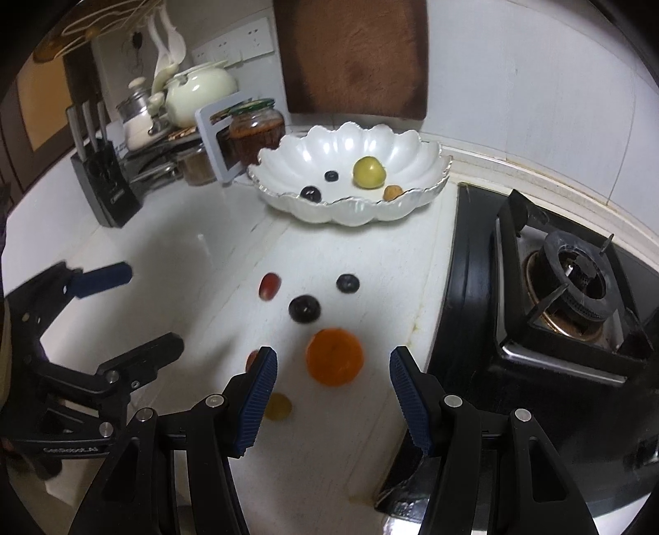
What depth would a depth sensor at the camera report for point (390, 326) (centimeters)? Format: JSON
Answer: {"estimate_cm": 22.0}
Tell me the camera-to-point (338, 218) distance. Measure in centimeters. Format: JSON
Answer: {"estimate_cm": 26.9}
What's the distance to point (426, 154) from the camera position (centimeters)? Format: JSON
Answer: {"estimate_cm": 34.4}
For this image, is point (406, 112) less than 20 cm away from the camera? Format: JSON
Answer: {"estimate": false}
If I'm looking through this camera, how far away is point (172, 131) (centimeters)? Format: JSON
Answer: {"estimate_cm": 41.6}
